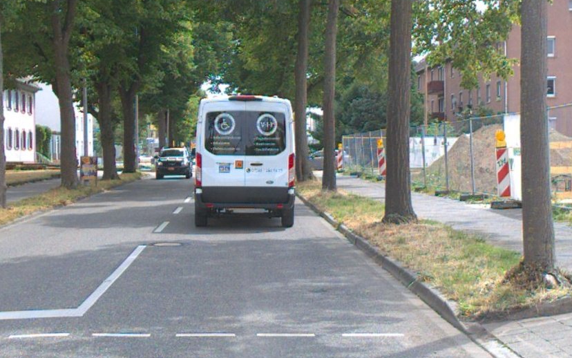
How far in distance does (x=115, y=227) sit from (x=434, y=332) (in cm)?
1391

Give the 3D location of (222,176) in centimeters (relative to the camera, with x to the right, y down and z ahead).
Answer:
(-119, -5, 2109)

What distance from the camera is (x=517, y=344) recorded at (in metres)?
8.77

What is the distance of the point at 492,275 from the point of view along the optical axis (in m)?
11.3

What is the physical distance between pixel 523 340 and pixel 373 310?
2.39 meters

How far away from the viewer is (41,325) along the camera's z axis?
32.7 feet

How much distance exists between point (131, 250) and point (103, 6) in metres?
25.2

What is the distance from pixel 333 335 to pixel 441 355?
51.7 inches

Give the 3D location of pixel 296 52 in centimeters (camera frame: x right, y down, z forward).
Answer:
(45, -532, 4900)

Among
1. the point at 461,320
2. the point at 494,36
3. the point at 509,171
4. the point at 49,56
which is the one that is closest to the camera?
the point at 461,320

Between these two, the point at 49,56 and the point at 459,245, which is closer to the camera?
the point at 459,245

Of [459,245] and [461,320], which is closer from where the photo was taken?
[461,320]

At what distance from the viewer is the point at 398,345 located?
29.8 ft

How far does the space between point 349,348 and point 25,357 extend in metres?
2.50

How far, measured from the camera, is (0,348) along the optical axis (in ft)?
29.4

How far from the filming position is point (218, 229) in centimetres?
2217

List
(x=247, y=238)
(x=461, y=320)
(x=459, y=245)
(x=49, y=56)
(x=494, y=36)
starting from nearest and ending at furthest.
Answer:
1. (x=461, y=320)
2. (x=459, y=245)
3. (x=247, y=238)
4. (x=494, y=36)
5. (x=49, y=56)

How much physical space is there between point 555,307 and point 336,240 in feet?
31.0

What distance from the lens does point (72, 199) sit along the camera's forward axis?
34020mm

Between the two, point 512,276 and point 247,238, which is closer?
point 512,276

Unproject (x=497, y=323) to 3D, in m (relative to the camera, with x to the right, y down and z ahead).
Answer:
(1.85, 1.20, 9.85)

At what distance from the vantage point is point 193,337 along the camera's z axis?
9.31m

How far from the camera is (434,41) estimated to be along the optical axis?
2138 centimetres
